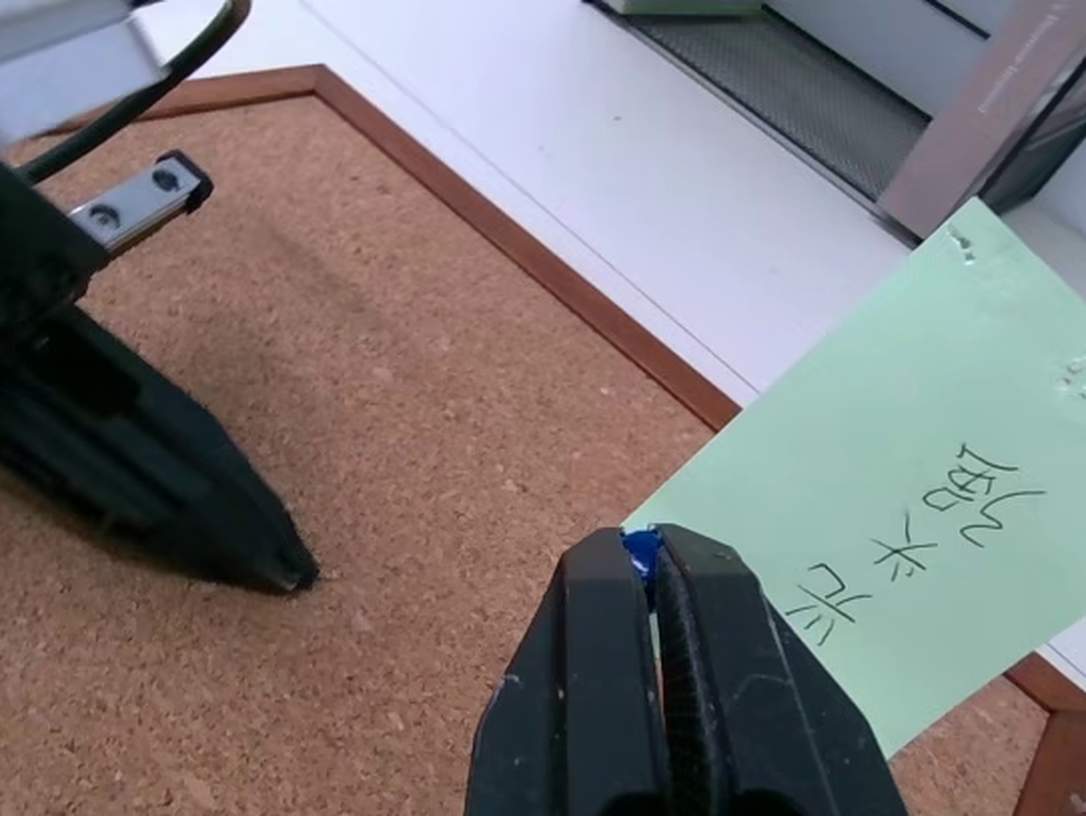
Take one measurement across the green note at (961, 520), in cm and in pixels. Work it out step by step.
Actual span: about 5.4 cm
Edges: (809, 356), (1062, 629)
Span in pixels = sqrt((1062 - 809)^2 + (629 - 356)^2) = 372 px
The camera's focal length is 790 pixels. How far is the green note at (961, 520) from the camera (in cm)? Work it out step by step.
Distance from the camera = focal length * actual span / span in pixels = 790 * 5.4 / 372 = 11.5 cm
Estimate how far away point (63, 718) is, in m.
0.153
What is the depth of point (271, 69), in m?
0.328
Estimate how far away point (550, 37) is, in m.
0.465
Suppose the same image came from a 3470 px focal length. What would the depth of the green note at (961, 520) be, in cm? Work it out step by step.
Distance from the camera = focal length * actual span / span in pixels = 3470 * 5.4 / 372 = 50.4 cm
